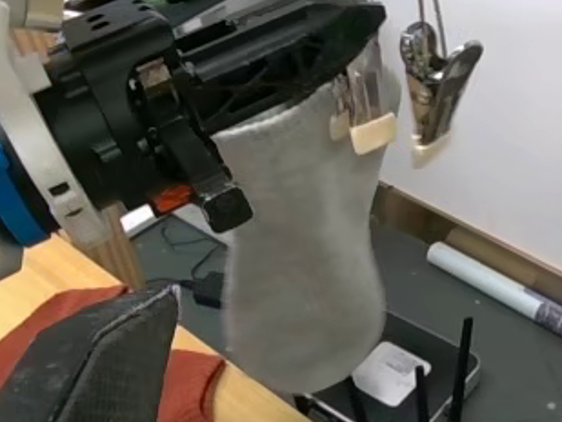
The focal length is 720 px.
Check which of pixel column 6, row 248 and the light grey sock @ column 299, row 239 is farther from the camera.

light grey sock @ column 299, row 239

Has pixel column 422, row 401 got more than 60cm of space between it and the camera? Answer yes or no.

yes

Quick sanity check: pixel column 333, row 241 more than 10cm out from the camera? Answer yes or no.

yes

